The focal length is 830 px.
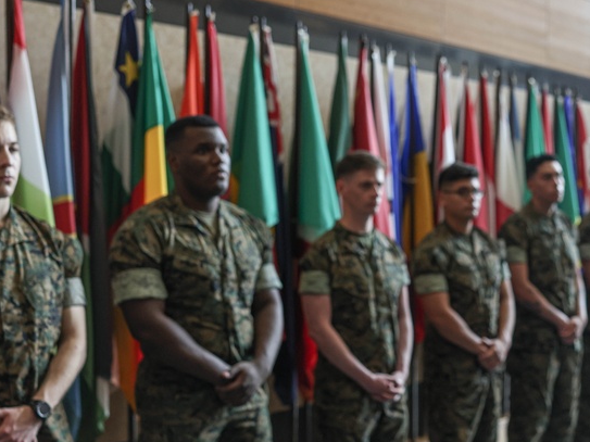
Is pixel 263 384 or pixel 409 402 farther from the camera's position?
pixel 409 402

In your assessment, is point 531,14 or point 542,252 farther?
point 531,14

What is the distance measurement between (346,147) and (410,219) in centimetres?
51

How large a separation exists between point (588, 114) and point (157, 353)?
412 cm

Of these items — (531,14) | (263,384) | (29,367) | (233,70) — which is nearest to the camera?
(29,367)

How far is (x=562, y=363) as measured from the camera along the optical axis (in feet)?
11.7

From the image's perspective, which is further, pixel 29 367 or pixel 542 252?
pixel 542 252

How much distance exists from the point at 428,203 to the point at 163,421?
2025 millimetres

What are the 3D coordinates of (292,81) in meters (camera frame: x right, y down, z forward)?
(-0.01, -0.62, 3.77)

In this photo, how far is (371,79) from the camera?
155 inches

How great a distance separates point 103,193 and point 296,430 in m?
1.25

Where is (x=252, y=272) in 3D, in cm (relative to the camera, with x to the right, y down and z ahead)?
(-12, 15, 245)

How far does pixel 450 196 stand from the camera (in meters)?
3.18

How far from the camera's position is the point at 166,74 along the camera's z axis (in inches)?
132

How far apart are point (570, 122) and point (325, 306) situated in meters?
2.95

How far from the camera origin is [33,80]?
296cm

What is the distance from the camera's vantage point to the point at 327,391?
2724mm

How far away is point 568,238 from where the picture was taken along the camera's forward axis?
12.1 ft

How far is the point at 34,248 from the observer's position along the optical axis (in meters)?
2.12

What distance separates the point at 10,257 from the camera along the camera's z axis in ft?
6.79

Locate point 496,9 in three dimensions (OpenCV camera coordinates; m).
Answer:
(1.18, -1.24, 4.87)

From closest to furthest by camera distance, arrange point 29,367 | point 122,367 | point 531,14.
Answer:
1. point 29,367
2. point 122,367
3. point 531,14

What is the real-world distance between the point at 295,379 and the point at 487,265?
0.88m
